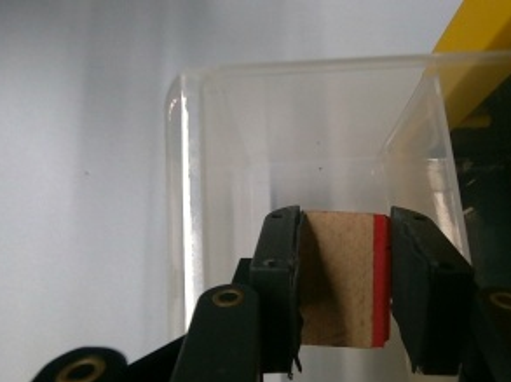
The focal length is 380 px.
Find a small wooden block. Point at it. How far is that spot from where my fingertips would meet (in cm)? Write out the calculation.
Where the fingertips would meet: pixel (336, 231), depth ≈ 11.2 cm
Small wooden block: pixel (344, 238), depth ≈ 8.9 cm
Forward = object depth - fingertip depth = 8.9 - 11.2 = -2.3 cm
Right of the fingertips ≈ 0.0 cm
Down from the fingertips ≈ 0.0 cm
Straight-line distance = √(forward² + right² + down²) = √((-2.3)² + 0.0² + 0.0²) = 2.3 cm
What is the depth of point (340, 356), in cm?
18.8
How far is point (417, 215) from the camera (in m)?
0.09
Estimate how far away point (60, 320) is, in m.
0.18
